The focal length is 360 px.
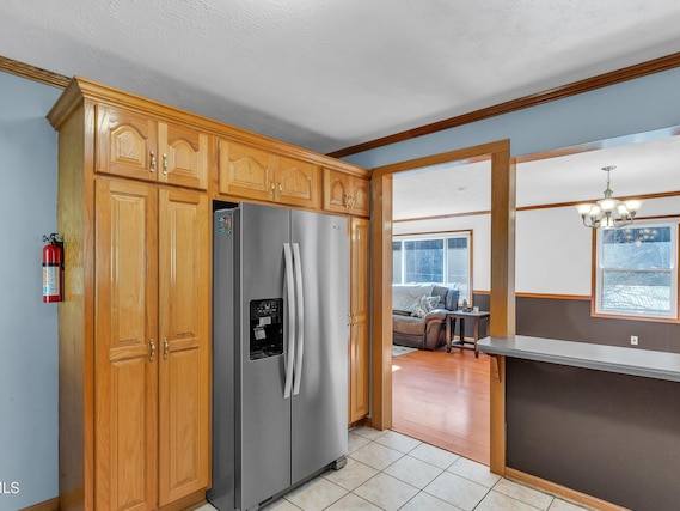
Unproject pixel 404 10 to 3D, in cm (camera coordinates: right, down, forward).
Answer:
(28, -106, 156)

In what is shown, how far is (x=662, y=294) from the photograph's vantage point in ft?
17.0

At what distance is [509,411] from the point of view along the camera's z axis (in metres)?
2.54

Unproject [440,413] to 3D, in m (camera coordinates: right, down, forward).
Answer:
(1.02, 1.60, 3.67)

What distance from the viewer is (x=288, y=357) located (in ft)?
7.34

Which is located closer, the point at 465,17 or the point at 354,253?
the point at 465,17

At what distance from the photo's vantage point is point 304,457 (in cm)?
236

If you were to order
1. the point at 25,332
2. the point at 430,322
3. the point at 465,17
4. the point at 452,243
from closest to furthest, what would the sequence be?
the point at 465,17
the point at 25,332
the point at 430,322
the point at 452,243

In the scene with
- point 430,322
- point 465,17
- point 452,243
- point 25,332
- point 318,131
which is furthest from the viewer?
point 452,243

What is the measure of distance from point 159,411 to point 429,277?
671cm

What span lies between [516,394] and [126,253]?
261 centimetres

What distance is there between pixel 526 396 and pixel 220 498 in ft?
6.80

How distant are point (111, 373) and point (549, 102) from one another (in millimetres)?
2997

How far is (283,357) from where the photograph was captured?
2240mm

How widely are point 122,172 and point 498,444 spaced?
291 centimetres

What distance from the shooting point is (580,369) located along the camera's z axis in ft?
7.46

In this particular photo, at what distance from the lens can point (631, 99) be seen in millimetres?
2052

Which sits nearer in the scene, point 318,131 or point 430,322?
point 318,131

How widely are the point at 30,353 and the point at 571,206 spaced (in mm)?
6979

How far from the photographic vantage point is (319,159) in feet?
9.27

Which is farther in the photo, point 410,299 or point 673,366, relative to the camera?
point 410,299

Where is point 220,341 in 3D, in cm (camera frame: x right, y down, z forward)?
(-71, 51, 215)

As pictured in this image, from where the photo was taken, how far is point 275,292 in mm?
2228
